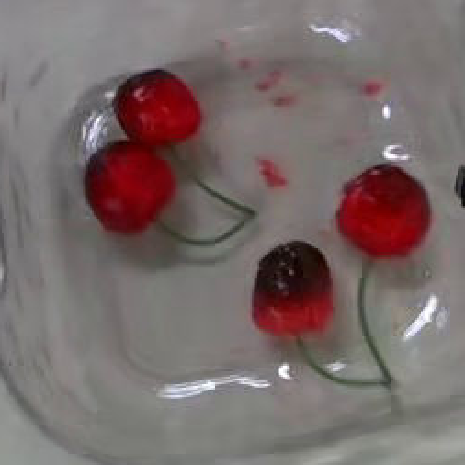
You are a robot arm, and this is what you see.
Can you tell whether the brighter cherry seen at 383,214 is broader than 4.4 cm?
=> no
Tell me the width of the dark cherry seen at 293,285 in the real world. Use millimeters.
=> Something like 24 mm.
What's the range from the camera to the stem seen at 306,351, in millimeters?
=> The camera is 234 mm from the stem seen at 306,351.
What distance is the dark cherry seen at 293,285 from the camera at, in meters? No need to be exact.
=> It's about 0.22 m away.
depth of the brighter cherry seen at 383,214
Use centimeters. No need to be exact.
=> The brighter cherry seen at 383,214 sits about 23 cm away.
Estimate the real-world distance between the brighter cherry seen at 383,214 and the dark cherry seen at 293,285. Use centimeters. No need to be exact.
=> Just about 4 cm.
